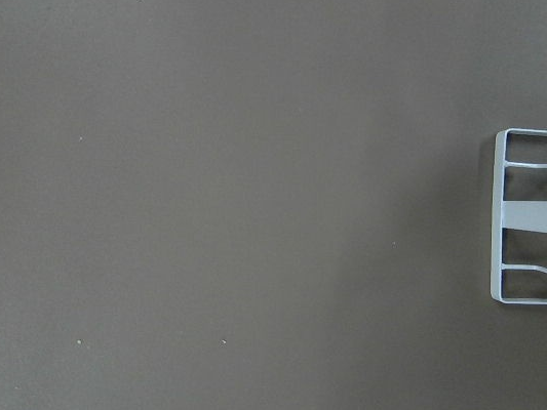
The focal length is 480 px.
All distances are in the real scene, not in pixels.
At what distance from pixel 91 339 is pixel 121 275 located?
0.05 m

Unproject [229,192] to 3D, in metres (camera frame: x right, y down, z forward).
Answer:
(-0.033, -0.010, 0.361)

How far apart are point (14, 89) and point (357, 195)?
27.1cm

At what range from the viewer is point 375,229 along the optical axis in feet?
1.20

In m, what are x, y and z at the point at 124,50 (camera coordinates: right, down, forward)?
(-0.113, -0.117, 0.359)

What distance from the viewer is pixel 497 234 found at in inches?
14.12

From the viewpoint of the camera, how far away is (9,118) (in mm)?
356

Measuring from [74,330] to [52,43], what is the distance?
0.22m

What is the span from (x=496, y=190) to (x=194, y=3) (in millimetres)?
269

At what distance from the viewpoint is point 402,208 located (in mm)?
365

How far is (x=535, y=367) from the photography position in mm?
368

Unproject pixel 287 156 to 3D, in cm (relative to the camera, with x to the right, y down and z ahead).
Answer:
(1.1, -3.7, 36.3)

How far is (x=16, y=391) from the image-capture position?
1.166 ft

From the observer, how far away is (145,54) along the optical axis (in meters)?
0.36

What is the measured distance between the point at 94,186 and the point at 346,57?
0.21 metres

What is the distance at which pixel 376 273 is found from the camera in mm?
364

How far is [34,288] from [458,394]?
1.079 ft

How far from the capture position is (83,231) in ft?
1.17
